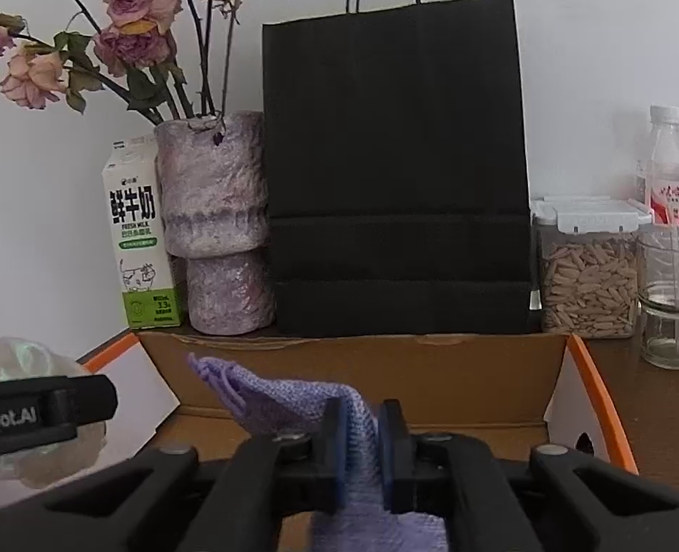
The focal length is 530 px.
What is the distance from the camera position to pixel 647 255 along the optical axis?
0.427 metres

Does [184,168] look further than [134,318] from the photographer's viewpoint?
No

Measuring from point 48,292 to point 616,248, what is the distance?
0.852m

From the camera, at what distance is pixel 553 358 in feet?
1.093

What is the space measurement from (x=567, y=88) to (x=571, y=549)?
563 millimetres

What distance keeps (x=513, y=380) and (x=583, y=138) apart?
1.078 ft

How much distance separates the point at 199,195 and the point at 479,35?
321mm

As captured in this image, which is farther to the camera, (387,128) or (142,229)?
(142,229)

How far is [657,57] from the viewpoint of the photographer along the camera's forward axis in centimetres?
47.7

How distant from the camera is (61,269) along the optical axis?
31.49 inches

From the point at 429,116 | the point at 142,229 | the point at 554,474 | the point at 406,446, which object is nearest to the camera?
the point at 554,474

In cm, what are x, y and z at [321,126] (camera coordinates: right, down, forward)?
(-1.8, -14.6, 50.6)

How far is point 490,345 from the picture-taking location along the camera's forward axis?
0.340 meters

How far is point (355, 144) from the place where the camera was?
1.638 feet

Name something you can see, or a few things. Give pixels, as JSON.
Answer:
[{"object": "glass", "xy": [678, 298]}, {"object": "purple knitted cloth", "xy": [282, 398]}]

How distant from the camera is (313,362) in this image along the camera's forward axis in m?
0.376

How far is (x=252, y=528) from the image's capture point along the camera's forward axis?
0.065 m

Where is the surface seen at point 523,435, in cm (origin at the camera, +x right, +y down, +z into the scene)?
(12.7, 11.0, 34.0)
